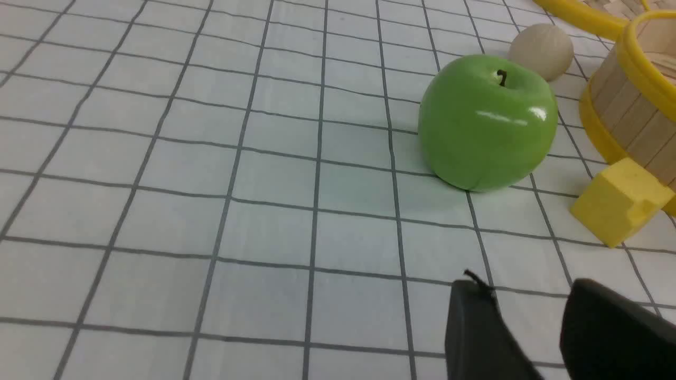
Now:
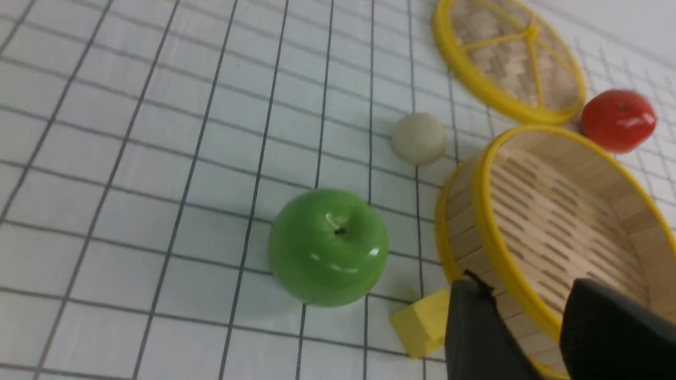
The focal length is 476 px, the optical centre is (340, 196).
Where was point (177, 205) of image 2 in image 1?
[316, 121]
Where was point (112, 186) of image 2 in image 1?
[252, 109]
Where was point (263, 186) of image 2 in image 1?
[393, 104]
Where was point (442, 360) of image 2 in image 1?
[650, 249]
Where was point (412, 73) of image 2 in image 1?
[510, 14]
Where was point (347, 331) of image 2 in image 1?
[526, 223]
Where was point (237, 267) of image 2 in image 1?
[389, 169]
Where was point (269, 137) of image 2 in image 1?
[387, 68]
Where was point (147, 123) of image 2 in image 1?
[272, 62]
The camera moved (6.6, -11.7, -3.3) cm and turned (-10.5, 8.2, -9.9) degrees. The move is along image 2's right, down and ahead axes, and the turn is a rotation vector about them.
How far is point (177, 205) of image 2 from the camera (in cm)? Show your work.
Match in image 1: (316, 121)
Lens distortion: small
Corrected for the turn = (316, 121) rotated by (10.5, -8.2, 9.9) degrees = (266, 17)
Shift in y = 17 - 205 = -188 px
Pixels from centre = 17 - 196 = -179 px
Depth = (focal length * move down - pixels from centre * move ahead) / shift = (476 * (-11.7) - (-179) * (-3.3)) / (-188) = (-5569.2 - 590.7) / (-188) = -6159.9 / (-188) = 32.8 cm
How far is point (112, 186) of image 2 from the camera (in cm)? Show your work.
Match in image 1: (252, 109)
Lens distortion: small
Corrected for the turn = (252, 109) rotated by (10.5, -8.2, 9.9) degrees = (198, -12)
Shift in y = -12 - 186 = -198 px
Pixels from centre = -12 - 196 = -208 px
Depth = (focal length * move down - pixels from centre * move ahead) / shift = (476 * (-11.7) - (-208) * (-3.3)) / (-198) = (-5569.2 - 686.4) / (-198) = -6255.6 / (-198) = 31.6 cm
